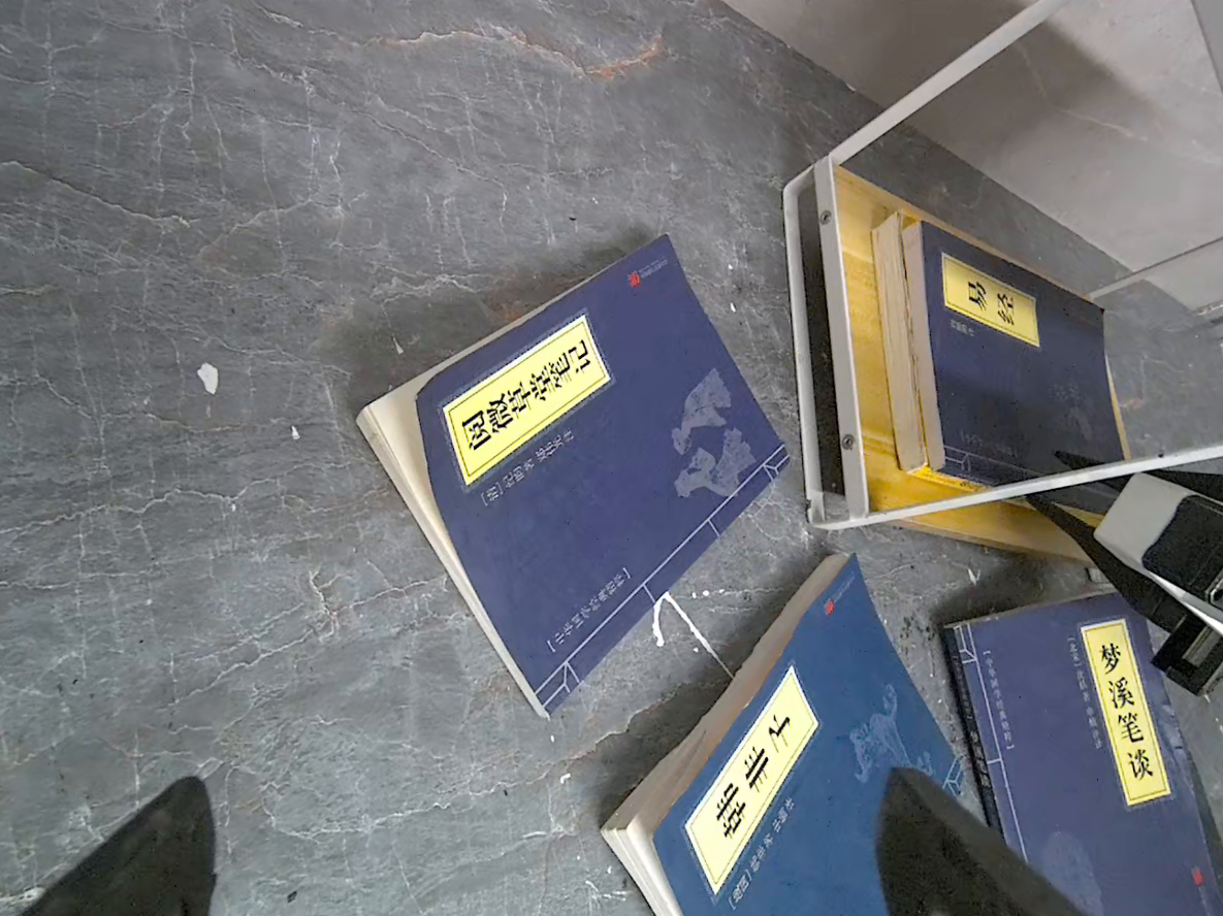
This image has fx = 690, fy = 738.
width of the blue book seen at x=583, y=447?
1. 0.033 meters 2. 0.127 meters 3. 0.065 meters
2
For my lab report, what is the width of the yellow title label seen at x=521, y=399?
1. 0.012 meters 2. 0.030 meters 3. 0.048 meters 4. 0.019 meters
2
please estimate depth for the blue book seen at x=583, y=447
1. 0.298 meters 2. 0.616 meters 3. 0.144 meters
1
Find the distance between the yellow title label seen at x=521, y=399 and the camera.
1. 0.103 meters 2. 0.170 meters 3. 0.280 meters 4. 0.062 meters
3
